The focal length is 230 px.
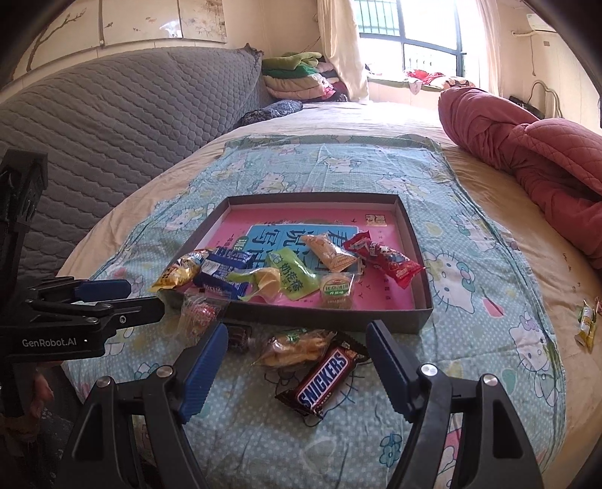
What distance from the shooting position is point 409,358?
0.265 ft

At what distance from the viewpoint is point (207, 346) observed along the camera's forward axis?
92mm

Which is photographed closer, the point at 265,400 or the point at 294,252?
the point at 265,400

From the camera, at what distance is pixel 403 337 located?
201 mm

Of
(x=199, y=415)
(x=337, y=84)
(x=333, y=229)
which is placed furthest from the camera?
(x=337, y=84)

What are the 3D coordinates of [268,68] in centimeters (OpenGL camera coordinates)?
(-23.7, 156.9, -135.3)

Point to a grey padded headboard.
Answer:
(113, 124)

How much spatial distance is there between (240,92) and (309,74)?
696mm

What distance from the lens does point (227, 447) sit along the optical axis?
13.7cm

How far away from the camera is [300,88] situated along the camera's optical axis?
57.26 inches

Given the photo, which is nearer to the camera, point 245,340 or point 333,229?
point 245,340

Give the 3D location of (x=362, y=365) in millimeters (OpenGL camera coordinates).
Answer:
(57, -91, -186)

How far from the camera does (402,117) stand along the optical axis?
0.949m

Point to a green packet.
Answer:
(292, 278)

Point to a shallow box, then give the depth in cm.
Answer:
(423, 314), 18.2 cm

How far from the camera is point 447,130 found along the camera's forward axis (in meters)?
0.596

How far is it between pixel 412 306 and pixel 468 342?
7.6cm

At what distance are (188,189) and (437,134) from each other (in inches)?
37.03

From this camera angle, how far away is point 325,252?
27.2 centimetres

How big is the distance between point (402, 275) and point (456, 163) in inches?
21.72

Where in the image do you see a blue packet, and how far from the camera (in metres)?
(222, 273), 0.257 metres

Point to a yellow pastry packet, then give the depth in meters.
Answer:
[294,346], 0.170 meters

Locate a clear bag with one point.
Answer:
(198, 314)
